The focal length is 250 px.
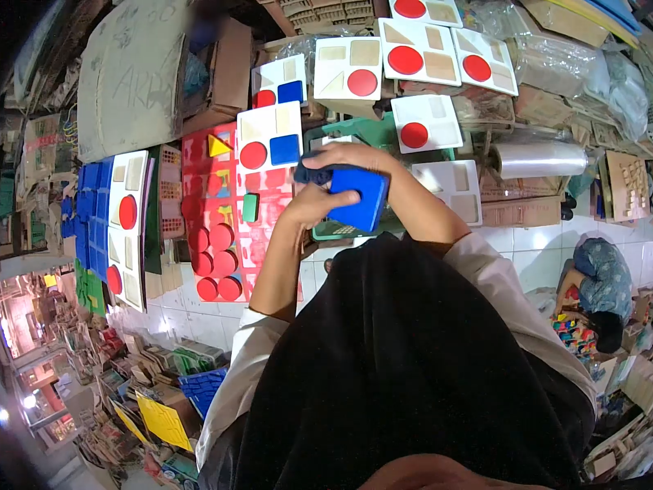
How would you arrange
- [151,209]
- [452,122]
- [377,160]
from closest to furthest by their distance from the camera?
[377,160]
[151,209]
[452,122]

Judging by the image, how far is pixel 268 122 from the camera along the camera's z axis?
68.7cm

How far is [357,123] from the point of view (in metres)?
0.82

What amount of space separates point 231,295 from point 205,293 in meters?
0.11

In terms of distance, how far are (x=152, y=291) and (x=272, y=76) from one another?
1703mm

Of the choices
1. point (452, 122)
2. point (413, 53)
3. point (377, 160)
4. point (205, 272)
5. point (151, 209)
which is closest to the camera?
point (377, 160)

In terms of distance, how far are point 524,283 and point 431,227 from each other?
1.43 m

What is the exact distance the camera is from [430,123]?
0.69 meters

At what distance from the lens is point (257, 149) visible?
70.6cm

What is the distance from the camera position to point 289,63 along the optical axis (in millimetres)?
691

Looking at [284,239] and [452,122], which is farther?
[452,122]

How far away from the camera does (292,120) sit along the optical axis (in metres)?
0.68

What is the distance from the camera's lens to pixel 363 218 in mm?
356

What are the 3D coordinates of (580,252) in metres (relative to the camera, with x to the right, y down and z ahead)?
(1.458, 0.036, 0.889)

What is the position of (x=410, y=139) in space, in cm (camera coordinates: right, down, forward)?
(25.7, -33.5, 71.1)

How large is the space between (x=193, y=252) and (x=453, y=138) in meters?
0.95

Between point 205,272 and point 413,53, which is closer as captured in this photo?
point 413,53

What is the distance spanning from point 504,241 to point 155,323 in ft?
10.41

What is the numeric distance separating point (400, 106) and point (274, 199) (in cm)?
51.1

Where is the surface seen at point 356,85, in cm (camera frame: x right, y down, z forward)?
(7.6, -45.8, 61.1)

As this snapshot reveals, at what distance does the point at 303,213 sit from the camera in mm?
375

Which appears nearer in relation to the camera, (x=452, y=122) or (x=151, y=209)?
(x=151, y=209)

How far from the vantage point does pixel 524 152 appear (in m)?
0.67
